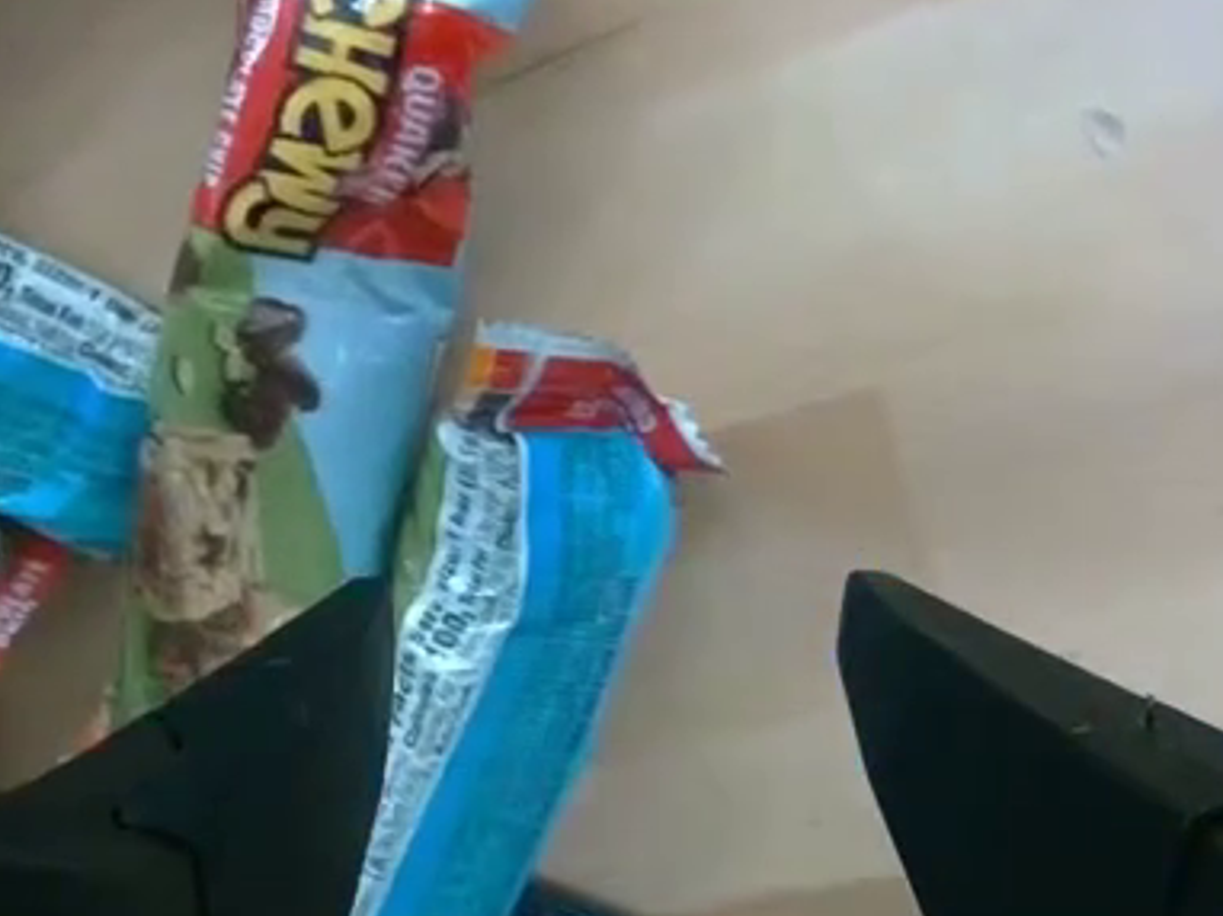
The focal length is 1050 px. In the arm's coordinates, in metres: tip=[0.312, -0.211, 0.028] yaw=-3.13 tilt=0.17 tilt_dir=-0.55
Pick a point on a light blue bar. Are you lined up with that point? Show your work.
Light blue bar: pixel (533, 603)
Where the gripper would land: (650, 567)
Error right in the image ≈ -0.014 m
Error up in the image ≈ -0.004 m
Image right, in the arm's axes = (cos(yaw), sin(yaw)) = (cos(-3.13), sin(-3.13)) = (-1.000, -0.012)
Image up, in the arm's axes = (-sin(yaw), cos(yaw)) = (0.012, -1.000)
Move = error right · image right + error up · image up = -0.014 · (-1.000, -0.012) + (-0.004) · (0.012, -1.000) = (0.014, 0.004) m
Target = tip + move = (0.312, -0.211) + (0.014, 0.004) = (0.326, -0.207) m
Distance to move = √(0.014² + 0.004²) = 0.015 m
Lined up (within 0.02 m)? 0.015 < 0.02, so yes
